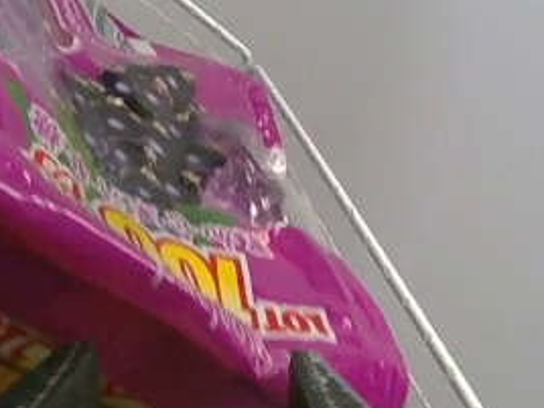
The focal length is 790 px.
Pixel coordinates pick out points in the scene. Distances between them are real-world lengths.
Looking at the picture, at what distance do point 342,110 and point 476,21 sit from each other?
0.339 ft

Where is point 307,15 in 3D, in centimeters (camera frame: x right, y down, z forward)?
(2.3, -12.6, 53.7)

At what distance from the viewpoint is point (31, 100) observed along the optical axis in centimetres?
15.7

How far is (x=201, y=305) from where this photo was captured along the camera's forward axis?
0.15 meters

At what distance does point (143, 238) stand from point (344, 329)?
5.6cm

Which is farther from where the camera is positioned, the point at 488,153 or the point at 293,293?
the point at 488,153

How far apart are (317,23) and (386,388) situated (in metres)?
0.39

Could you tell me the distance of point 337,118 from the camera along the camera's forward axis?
54.9cm

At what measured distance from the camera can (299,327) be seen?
175mm

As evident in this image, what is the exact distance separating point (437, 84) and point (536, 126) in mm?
71

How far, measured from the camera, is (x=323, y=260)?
204 millimetres

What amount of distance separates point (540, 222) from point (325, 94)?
0.17m

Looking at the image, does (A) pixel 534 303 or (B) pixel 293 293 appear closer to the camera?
(B) pixel 293 293

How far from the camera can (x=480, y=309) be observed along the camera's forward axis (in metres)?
0.56

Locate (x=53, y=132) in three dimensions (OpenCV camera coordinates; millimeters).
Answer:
(-44, -14, 157)

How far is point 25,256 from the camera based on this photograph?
138mm

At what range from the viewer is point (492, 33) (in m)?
0.52

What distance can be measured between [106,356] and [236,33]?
1.357ft

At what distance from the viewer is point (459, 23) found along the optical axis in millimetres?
524

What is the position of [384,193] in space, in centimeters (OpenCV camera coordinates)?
(7.8, -0.7, 55.6)
